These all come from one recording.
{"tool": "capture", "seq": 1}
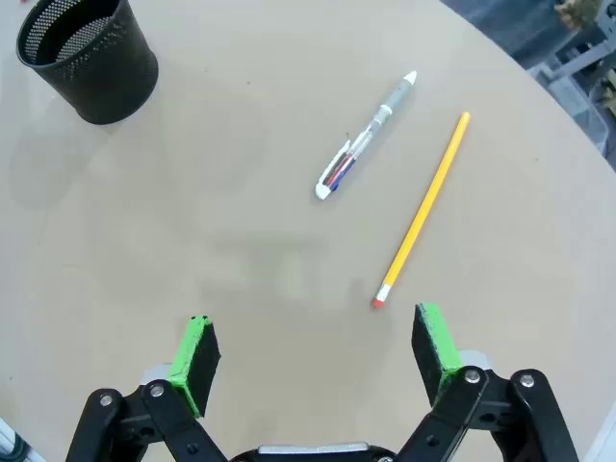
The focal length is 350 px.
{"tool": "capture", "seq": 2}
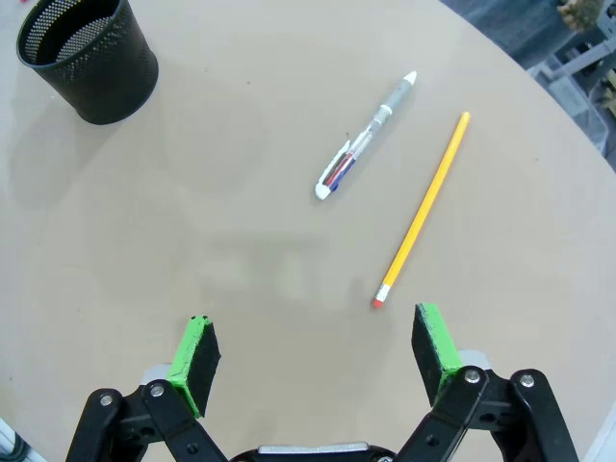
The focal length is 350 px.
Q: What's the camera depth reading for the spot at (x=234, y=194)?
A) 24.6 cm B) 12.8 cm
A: A
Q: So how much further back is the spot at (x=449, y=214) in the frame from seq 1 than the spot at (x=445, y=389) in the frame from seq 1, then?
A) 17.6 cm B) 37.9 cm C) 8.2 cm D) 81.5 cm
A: A
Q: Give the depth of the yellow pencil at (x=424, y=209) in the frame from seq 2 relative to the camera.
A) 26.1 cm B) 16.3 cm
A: A
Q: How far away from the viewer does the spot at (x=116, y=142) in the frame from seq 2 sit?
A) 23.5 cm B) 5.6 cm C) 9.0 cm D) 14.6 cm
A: A
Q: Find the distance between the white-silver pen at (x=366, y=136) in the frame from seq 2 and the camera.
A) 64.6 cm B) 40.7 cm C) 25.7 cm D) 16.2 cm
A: C
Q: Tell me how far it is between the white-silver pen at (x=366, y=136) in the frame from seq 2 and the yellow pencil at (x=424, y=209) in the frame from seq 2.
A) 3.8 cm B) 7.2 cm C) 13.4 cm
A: B
